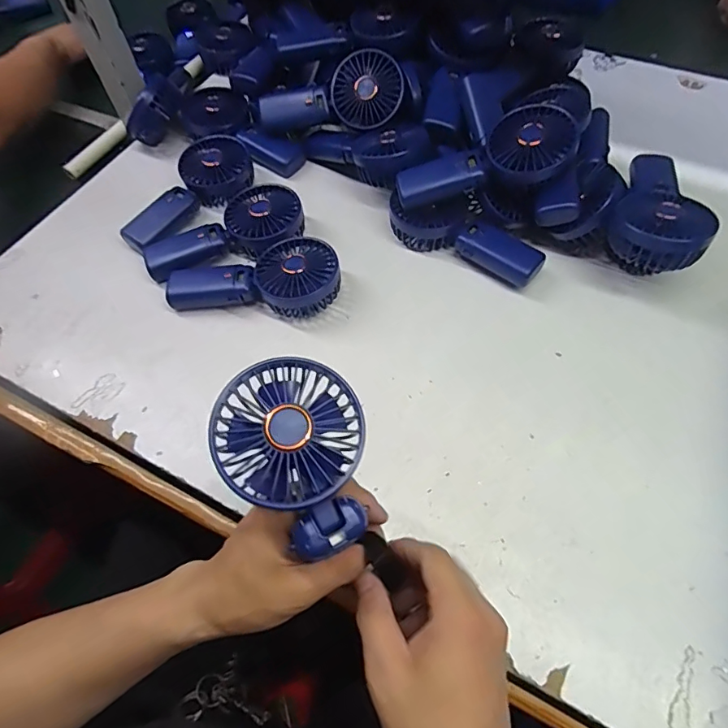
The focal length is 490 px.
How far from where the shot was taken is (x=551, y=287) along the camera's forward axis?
53.6cm

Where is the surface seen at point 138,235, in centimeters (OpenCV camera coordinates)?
(-26.3, -15.0, 57.4)

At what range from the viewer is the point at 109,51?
0.643 meters

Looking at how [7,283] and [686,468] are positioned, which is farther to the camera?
[7,283]

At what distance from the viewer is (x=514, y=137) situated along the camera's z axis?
50.0 centimetres

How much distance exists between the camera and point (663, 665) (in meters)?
0.356

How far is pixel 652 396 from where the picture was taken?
1.553 feet

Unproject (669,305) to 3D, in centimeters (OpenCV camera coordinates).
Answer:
(32.7, -6.3, 52.6)

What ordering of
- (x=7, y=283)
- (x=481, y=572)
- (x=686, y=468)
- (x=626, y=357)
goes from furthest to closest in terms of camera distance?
(x=7, y=283) → (x=626, y=357) → (x=686, y=468) → (x=481, y=572)

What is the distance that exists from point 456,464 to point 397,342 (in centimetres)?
14.3

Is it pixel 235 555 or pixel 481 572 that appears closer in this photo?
pixel 235 555

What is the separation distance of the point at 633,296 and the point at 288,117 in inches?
18.42

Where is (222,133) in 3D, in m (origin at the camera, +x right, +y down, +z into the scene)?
(-0.187, -0.303, 0.647)

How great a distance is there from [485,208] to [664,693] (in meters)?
0.455

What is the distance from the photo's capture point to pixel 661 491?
420 millimetres

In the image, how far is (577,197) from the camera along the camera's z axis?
1.695 ft

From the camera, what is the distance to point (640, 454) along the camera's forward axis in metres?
0.441

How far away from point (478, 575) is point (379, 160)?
1.393ft

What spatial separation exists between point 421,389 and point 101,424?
1.013 ft

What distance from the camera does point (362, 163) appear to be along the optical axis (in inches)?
21.53

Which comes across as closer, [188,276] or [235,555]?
[235,555]

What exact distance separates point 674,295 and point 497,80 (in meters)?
0.324

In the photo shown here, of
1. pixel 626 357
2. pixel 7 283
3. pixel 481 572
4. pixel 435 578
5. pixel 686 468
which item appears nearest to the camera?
pixel 435 578
